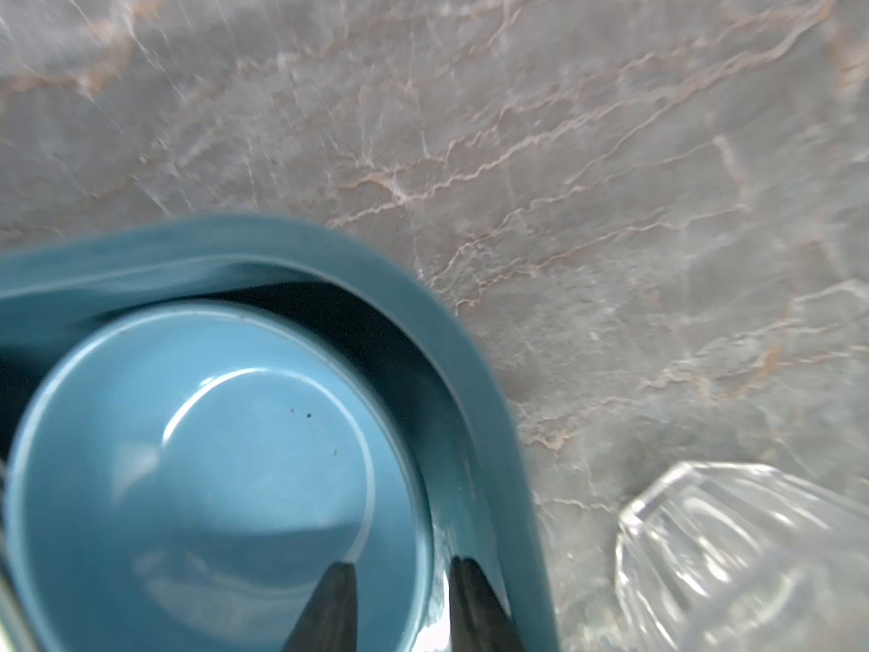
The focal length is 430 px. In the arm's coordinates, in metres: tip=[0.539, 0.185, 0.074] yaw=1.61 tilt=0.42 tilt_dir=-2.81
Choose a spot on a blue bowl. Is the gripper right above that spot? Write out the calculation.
Blue bowl: pixel (209, 460)
Where the gripper would land: (415, 478)
Error right in the image ≈ -0.070 m
Error up in the image ≈ 0.008 m
Image right, in the arm's axes = (cos(yaw), sin(yaw)) = (cos(1.61), sin(1.61)) = (-0.039, 0.999)
Image up, in the arm's axes = (-sin(yaw), cos(yaw)) = (-0.999, -0.039)
Move = error right * image right + error up * image up = -0.070 * (-0.039, 0.999) + 0.008 * (-0.999, -0.039) = (-0.005, -0.070) m
Goal = tip + move = (0.539, 0.185) + (-0.005, -0.070) = (0.534, 0.115) m
Distance to move = sqrt((-0.005)^2 + (-0.070)^2) = 0.070 m
Lined up (within 0.02 m)? 0.070 >= 0.02, so no
